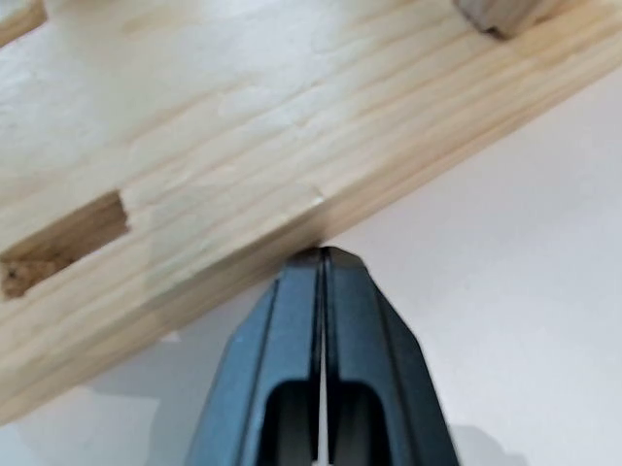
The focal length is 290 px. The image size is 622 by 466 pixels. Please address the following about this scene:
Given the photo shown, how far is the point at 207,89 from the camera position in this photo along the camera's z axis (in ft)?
0.282

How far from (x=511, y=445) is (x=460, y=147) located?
94 millimetres

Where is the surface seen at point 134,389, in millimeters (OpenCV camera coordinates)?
(-56, 44, 91)

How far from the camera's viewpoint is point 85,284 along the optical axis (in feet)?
0.249

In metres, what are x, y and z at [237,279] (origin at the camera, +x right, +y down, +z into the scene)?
(-0.023, 0.010, 0.087)

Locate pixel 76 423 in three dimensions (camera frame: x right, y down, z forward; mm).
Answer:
(-74, 55, 90)

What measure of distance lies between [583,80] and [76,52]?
16.3 cm

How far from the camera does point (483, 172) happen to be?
107 millimetres

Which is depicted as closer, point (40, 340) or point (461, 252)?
point (40, 340)

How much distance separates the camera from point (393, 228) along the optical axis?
0.103 metres

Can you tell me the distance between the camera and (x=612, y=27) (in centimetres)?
9.0

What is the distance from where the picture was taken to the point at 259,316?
66 millimetres

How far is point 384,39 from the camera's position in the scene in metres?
0.089

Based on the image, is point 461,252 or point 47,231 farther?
point 461,252

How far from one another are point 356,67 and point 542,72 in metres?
0.057

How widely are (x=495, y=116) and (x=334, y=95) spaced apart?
49 mm

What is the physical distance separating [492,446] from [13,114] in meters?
0.173

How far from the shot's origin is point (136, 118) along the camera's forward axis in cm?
8.4

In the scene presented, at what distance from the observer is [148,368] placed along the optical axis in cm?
9.1

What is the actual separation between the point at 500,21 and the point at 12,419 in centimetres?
19.2
